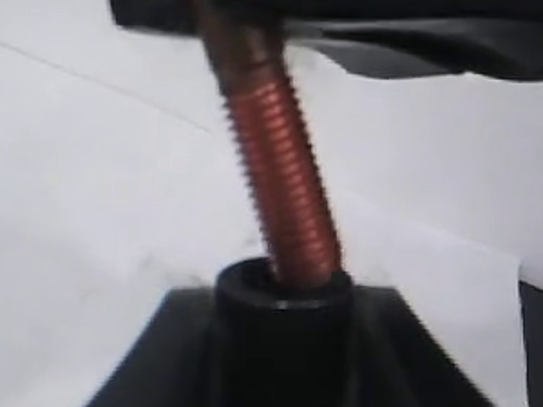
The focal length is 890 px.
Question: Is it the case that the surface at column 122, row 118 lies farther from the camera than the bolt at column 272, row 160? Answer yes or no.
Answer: yes

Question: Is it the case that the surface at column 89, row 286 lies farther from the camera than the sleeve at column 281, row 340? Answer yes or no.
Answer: yes

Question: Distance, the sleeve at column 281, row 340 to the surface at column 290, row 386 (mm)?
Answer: 5mm

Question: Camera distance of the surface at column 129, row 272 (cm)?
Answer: 56.5cm

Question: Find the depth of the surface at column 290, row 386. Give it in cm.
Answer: 10.6cm

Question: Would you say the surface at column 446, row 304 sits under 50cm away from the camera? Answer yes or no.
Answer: no

